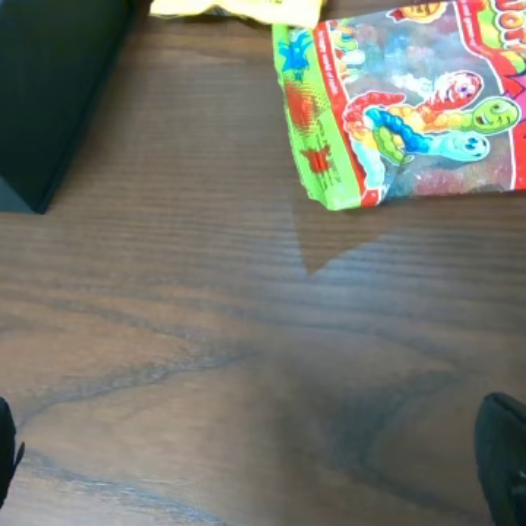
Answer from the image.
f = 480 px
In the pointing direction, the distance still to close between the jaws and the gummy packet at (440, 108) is 15.1 centimeters.
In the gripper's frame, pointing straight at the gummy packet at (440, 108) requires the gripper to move up.
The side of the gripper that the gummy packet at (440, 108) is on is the right.
